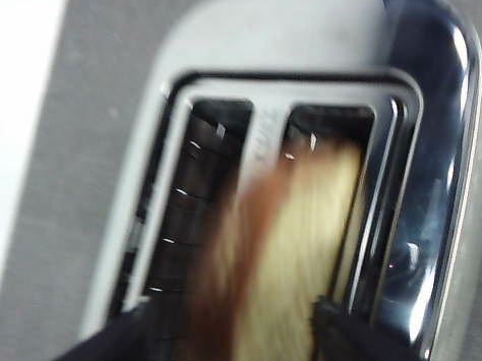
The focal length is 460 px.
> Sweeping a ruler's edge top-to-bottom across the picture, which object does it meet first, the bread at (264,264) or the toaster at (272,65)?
The toaster.
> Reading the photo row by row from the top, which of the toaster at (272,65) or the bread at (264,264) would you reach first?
The toaster.
